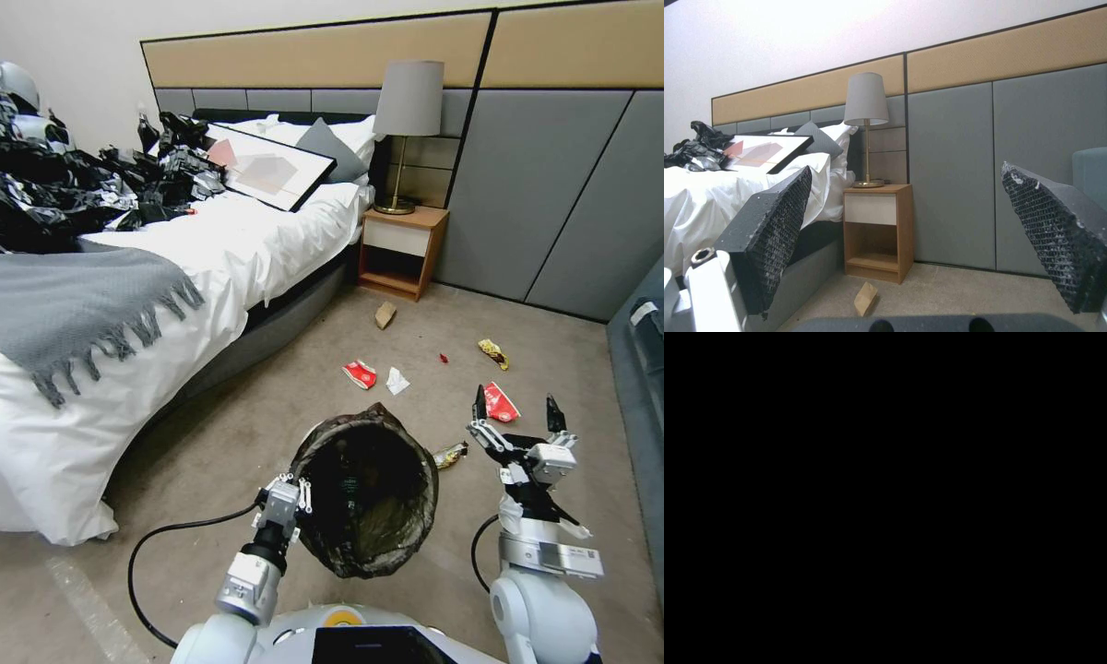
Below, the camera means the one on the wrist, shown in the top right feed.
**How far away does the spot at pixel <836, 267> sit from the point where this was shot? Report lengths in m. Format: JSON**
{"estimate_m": 1.504}

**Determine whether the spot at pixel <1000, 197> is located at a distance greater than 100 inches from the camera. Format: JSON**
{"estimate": false}

